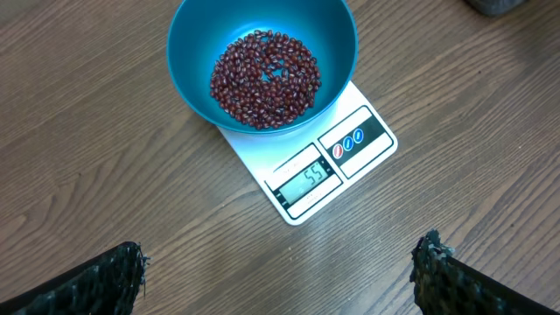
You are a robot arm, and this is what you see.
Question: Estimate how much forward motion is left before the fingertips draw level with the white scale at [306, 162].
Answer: Still 20.3 centimetres.

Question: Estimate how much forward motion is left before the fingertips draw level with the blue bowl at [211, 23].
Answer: Still 25.0 centimetres.

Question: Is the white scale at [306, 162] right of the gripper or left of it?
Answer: Looks like right.

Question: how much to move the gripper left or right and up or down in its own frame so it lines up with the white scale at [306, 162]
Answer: It's 2.8 centimetres right and 6.7 centimetres down in the gripper's frame.

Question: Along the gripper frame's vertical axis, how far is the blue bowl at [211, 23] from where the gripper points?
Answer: In the end effector's frame, the vertical correction needed to align with the blue bowl at [211, 23] is 6.9 centimetres up.

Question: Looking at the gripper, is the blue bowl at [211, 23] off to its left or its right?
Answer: Left!

